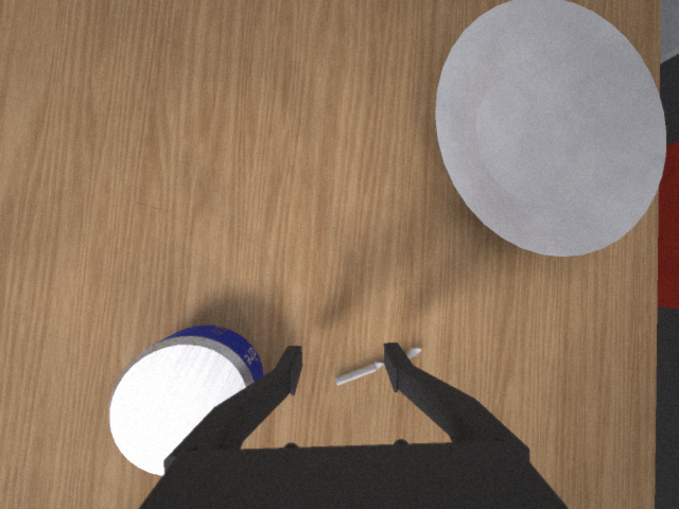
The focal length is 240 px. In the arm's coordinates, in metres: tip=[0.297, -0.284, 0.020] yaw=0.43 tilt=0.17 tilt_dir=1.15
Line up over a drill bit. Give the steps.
Drill bit: at (369, 368)
Spot straight below the gripper: (337, 340)
Offset right in the image: about 0.024 m
Offset up in the image: about -0.021 m
Image right, in the arm's axes = (cos(yaw), sin(yaw)) = (cos(0.43), sin(0.43)) = (0.909, 0.417)
Image up, in the arm's axes = (-sin(yaw), cos(yaw)) = (-0.417, 0.909)
Move = offset right * image right + offset up * image up = 0.024 * (0.909, 0.417) + (-0.021) * (-0.417, 0.909) = (0.031, -0.009) m
New position = tip + move = (0.297, -0.284) + (0.031, -0.009) = (0.328, -0.293) m
Length of the move = sqrt(0.031^2 + (-0.009)^2) = 0.032 m
Lined up to begin with (within 0.02 m)? 0.032 >= 0.02, so no
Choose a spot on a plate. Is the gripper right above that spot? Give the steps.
Plate: at (551, 126)
Spot straight below the gripper: (337, 340)
Offset right in the image: about 0.202 m
Offset up in the image: about 0.181 m
Image right, in the arm's axes = (cos(yaw), sin(yaw)) = (cos(0.43), sin(0.43)) = (0.909, 0.417)
Image up, in the arm's axes = (-sin(yaw), cos(yaw)) = (-0.417, 0.909)
Move = offset right * image right + offset up * image up = 0.202 * (0.909, 0.417) + 0.181 * (-0.417, 0.909) = (0.108, 0.249) m
New position = tip + move = (0.297, -0.284) + (0.108, 0.249) = (0.405, -0.035) m
Length of the move = sqrt(0.108^2 + 0.249^2) = 0.271 m
Lined up (within 0.02 m)? 0.271 >= 0.02, so no
